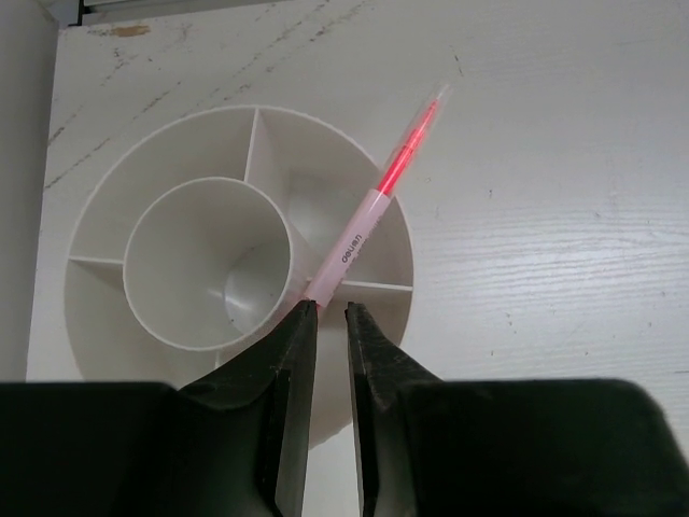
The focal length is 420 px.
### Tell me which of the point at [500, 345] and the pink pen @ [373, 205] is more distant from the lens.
point at [500, 345]

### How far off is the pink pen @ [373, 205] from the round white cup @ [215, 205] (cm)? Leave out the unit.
6.3

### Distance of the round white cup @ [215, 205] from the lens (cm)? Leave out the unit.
16.8

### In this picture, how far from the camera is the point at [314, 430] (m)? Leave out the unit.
0.160

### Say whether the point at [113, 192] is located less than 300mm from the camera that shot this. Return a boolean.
True

